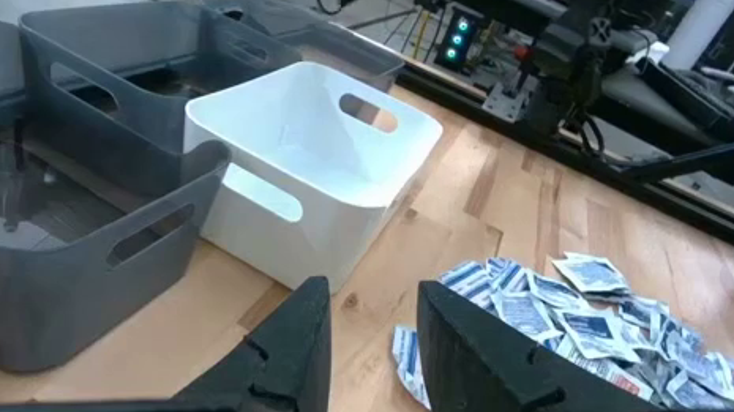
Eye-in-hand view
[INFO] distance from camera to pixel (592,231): 60 centimeters
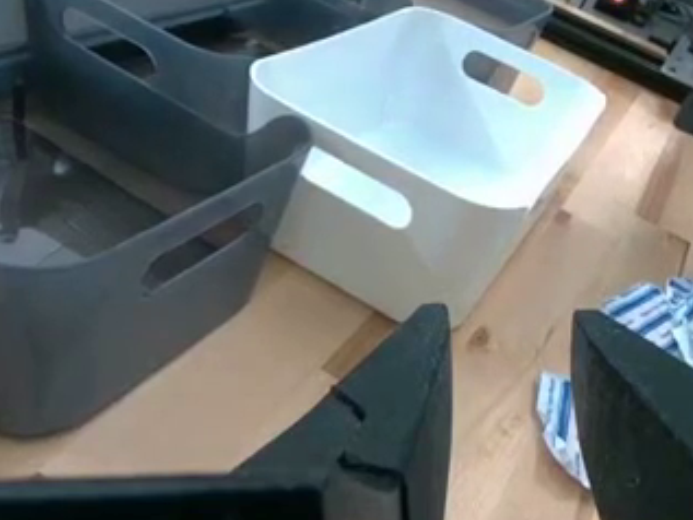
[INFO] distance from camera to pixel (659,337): 37 centimeters
